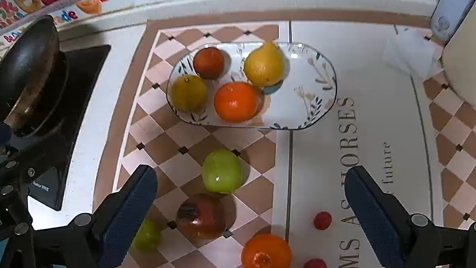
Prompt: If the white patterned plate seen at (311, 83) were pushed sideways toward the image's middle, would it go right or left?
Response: Left

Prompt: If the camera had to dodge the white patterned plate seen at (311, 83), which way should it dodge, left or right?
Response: Left

